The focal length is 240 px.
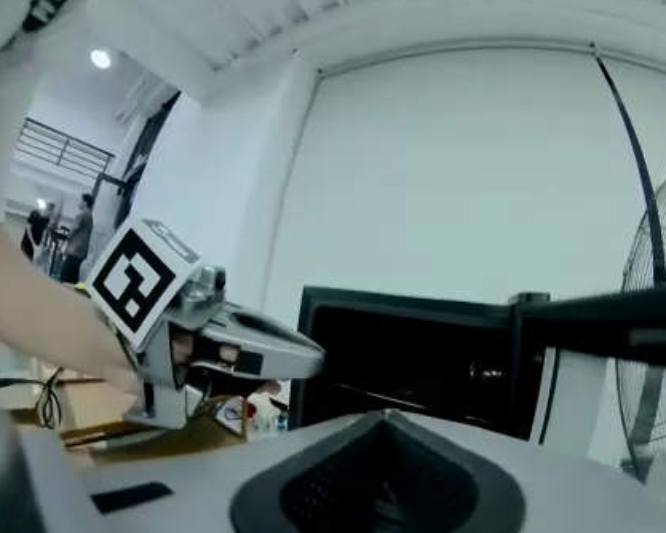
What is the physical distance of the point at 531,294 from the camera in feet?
0.707

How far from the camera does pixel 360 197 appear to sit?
3.721ft

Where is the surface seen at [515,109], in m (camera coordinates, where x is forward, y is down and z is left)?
(0.832, -0.771, -0.794)

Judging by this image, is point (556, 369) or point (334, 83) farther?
point (334, 83)

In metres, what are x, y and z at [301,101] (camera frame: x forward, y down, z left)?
(1.479, -1.084, 0.242)

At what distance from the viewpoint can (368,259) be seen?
103.5cm

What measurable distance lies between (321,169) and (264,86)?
891 millimetres

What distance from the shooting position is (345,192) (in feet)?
3.888

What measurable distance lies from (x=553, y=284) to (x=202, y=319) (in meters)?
0.977

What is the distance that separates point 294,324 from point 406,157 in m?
0.960

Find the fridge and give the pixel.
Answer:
(419, 358)

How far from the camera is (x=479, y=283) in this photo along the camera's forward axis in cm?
77.2

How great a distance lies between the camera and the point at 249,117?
1.491 m

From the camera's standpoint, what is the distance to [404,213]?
3.261ft

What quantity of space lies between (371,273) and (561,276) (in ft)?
2.451

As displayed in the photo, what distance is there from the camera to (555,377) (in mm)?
158

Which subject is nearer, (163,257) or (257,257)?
(163,257)

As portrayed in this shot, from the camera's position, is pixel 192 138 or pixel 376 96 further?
pixel 192 138
